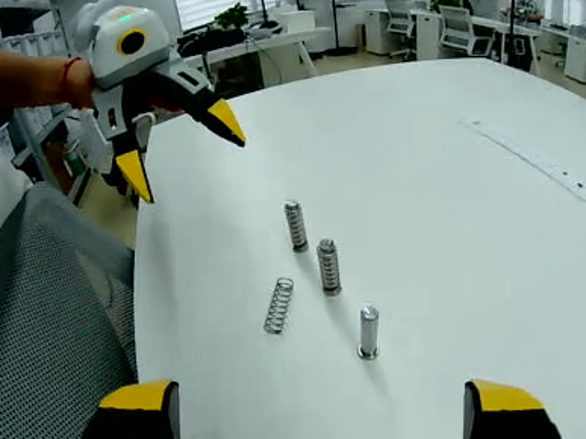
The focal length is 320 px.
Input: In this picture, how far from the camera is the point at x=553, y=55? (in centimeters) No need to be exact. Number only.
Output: 396
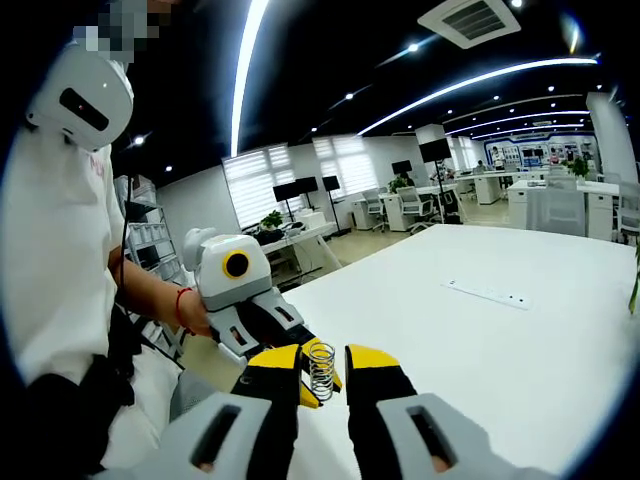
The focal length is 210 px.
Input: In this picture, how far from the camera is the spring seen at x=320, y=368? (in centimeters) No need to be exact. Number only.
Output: 13
